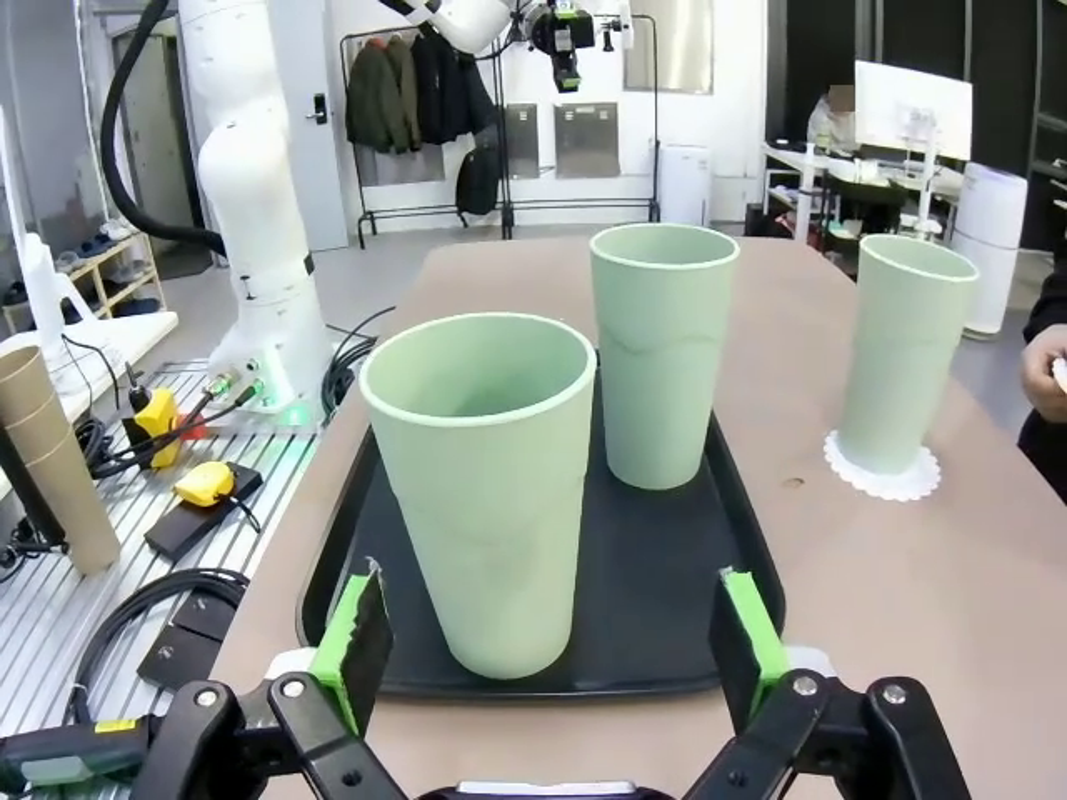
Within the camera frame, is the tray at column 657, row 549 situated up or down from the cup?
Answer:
down
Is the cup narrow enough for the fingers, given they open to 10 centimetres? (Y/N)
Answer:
Y
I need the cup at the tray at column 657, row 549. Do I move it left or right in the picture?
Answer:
right
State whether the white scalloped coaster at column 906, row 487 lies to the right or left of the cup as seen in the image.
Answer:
right
